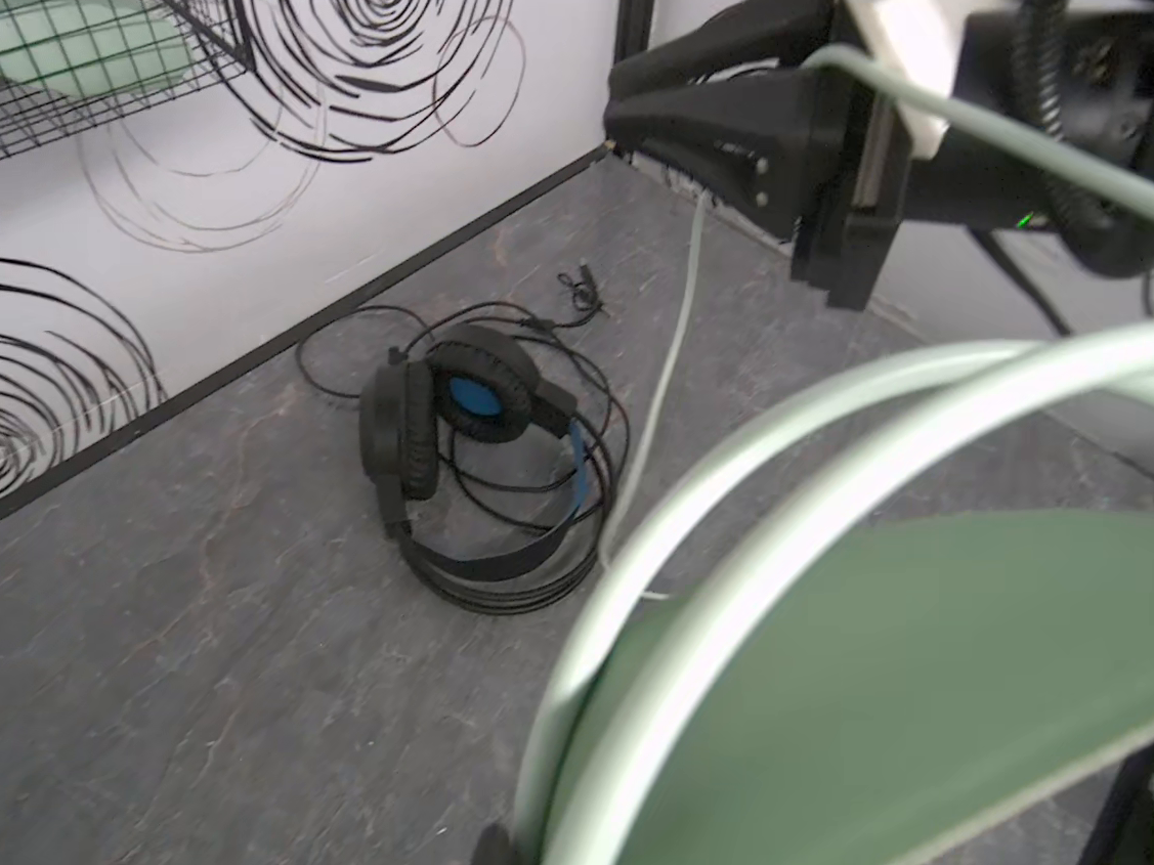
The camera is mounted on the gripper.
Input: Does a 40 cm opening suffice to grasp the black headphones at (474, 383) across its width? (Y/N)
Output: Y
